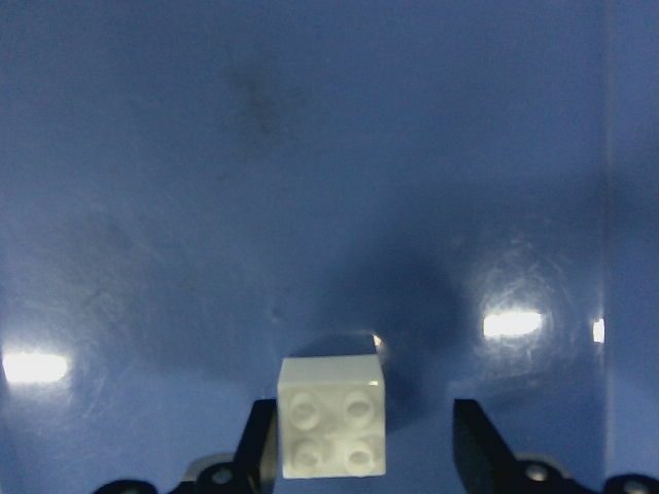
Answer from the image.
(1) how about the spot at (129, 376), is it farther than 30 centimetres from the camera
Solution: nope
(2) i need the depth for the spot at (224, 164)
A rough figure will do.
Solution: The depth is 15 centimetres.
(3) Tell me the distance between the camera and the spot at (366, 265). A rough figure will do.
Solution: 16 centimetres.
